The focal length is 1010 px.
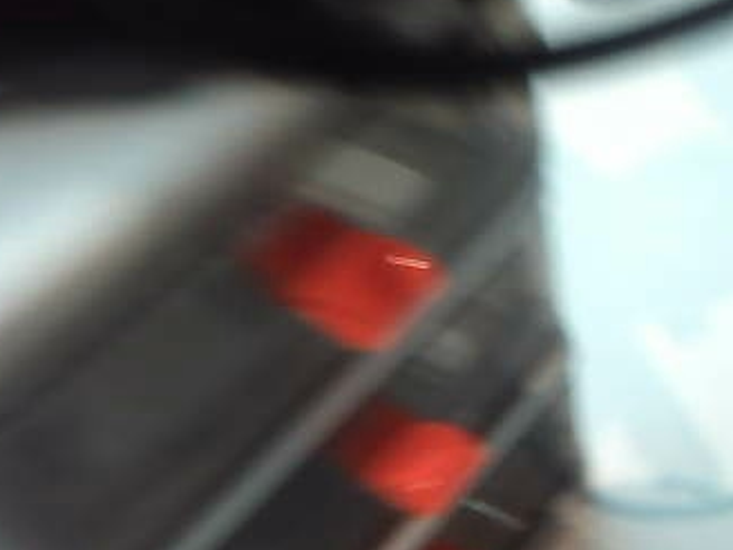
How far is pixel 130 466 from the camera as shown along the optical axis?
0.141 m

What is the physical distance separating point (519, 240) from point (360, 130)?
0.175 feet

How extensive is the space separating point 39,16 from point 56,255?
3.8 centimetres

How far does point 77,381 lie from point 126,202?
2.3cm

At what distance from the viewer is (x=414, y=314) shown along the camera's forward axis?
0.547ft

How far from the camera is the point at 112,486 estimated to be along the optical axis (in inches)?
5.52

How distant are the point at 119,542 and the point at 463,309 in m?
0.075

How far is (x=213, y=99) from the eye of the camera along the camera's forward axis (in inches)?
5.45

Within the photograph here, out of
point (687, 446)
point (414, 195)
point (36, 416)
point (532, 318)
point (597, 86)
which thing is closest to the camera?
point (36, 416)

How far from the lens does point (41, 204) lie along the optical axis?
0.419 ft

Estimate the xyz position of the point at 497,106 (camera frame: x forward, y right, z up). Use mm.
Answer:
(174, 22, 29)

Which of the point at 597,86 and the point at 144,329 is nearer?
the point at 144,329

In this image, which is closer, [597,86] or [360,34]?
[360,34]

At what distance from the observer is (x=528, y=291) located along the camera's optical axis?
8.05 inches

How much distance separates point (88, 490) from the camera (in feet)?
0.453

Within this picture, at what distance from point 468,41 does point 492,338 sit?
0.067 meters

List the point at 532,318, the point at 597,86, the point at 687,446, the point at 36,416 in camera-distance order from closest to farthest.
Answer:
the point at 36,416 < the point at 532,318 < the point at 687,446 < the point at 597,86

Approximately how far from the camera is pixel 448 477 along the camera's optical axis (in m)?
0.180

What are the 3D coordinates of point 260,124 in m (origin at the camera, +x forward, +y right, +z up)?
(0.139, -0.014, 0.020)

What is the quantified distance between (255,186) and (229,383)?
0.029 meters

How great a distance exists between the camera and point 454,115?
16.7 centimetres

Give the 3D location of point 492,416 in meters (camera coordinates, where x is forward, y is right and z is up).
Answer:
(0.213, 0.026, -0.030)

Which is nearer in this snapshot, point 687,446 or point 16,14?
point 16,14
